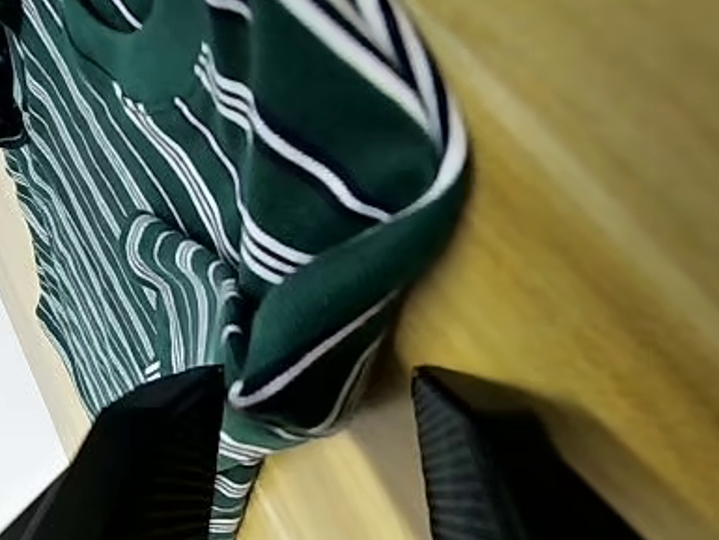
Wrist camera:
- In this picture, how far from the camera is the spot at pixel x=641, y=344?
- Around 2.9 in
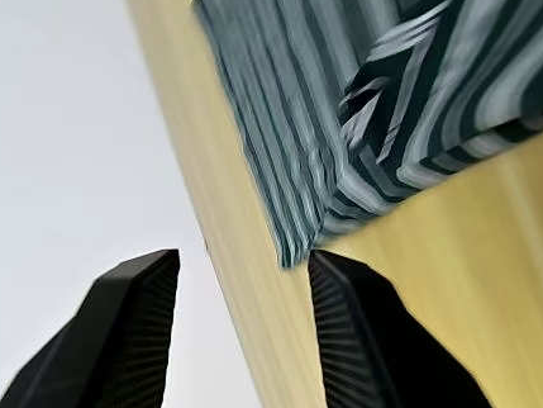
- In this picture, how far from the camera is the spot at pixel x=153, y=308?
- Around 2.9 in
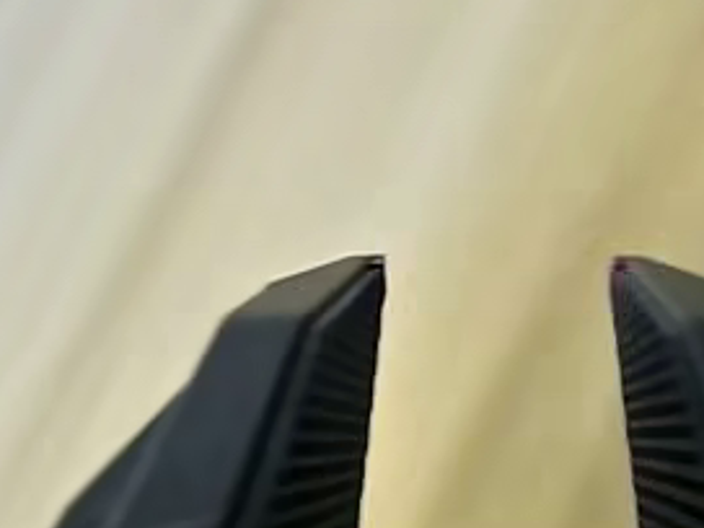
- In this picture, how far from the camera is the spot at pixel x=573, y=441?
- Around 6.0 in
